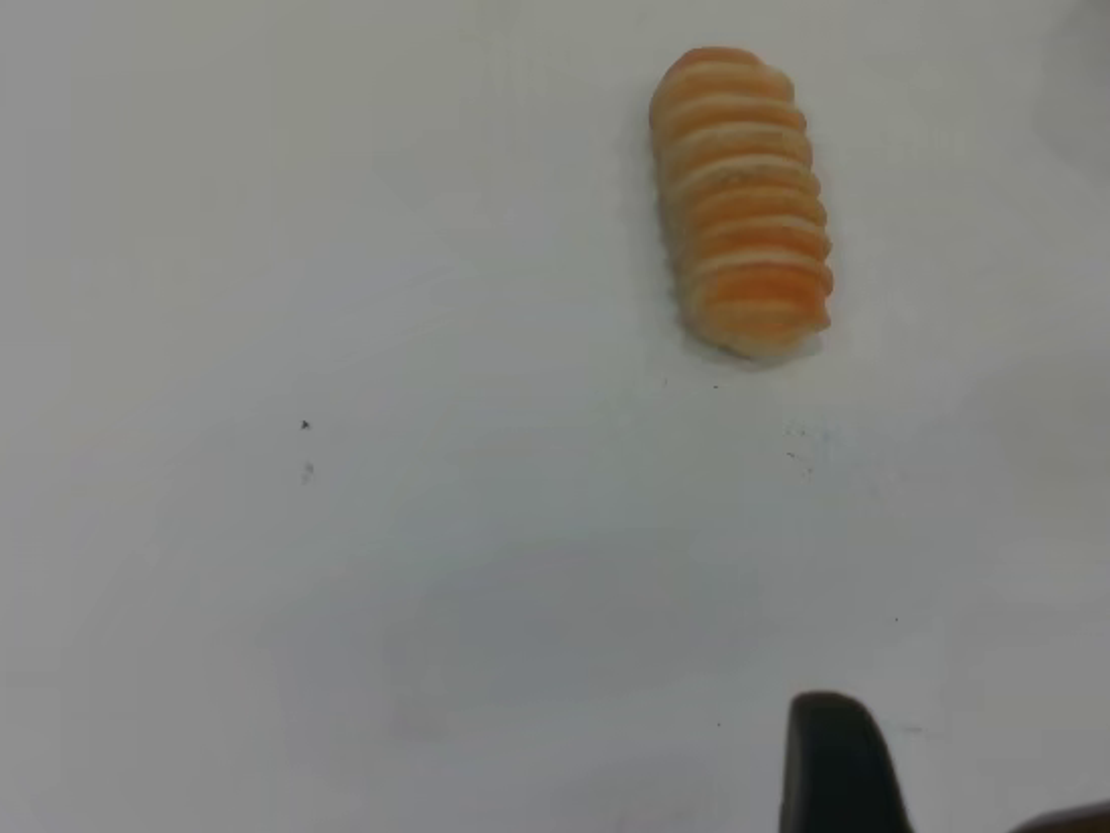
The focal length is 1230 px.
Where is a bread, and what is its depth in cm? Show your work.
Pixel: (743, 211)
Opposite edges: (664, 216), (817, 186)
Apparent size = sqrt((817 - 664)^2 + (216 - 186)^2) = 156 px
Actual size ≈ 6.1 cm
Depth = focal length * actual size / apparent size = 1230 * 6.1 / 156 = 48.1 cm
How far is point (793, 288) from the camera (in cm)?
46.0
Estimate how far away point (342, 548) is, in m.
0.44
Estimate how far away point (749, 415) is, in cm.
46.6
